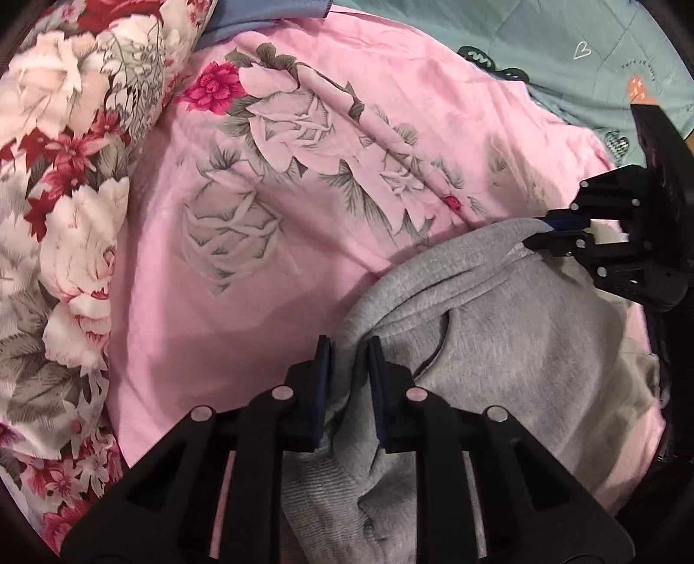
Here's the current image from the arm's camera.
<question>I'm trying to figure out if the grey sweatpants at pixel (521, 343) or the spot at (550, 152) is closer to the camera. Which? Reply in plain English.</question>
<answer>The grey sweatpants at pixel (521, 343), by the look of it.</answer>
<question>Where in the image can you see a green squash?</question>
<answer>No green squash in view, so I can't say.</answer>
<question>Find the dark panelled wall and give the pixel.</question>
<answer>I'd need a view that shows the dark panelled wall, and this one doesn't.</answer>
